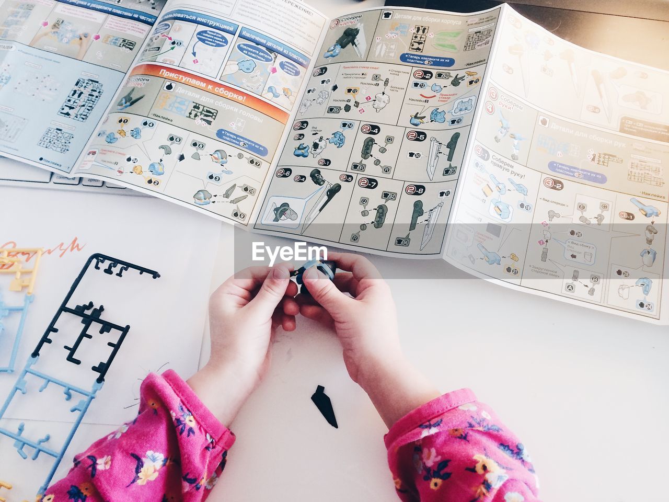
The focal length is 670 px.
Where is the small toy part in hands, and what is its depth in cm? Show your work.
Position in the image: (319, 266)
Edges: (296, 282), (336, 262)
Size in pixels = √((336 − 296)² + (282 − 262)²) = 45 px
True size ≈ 3.8 cm
Depth = focal length × true size ÷ size in pixels = 670 × 3.8 ÷ 45 = 56.6 cm
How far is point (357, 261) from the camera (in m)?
0.583
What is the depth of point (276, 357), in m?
0.560
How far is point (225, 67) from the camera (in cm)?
65.7
